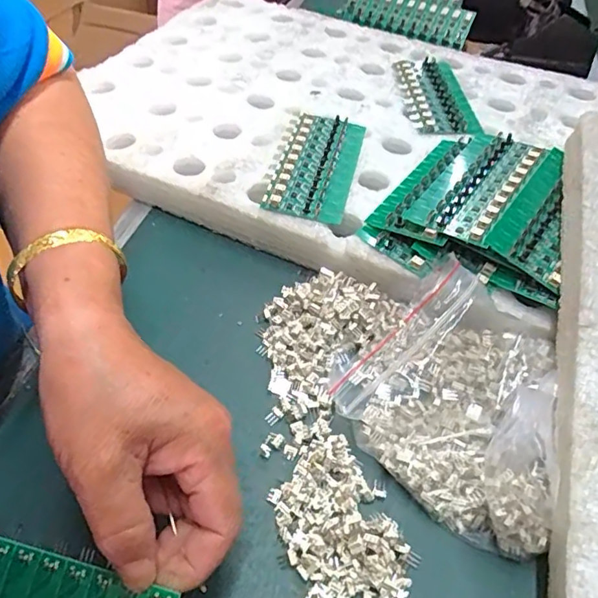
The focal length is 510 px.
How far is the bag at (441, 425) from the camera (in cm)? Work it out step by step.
Edges: (340, 354), (544, 551)
Physical span ≈ 17.3 cm
Span in pixels = √((544 − 340)² + (551 − 354)²) = 284 px
Depth = focal length × physical span ÷ span in pixels = 510 × 17.3 ÷ 284 = 31.1 cm
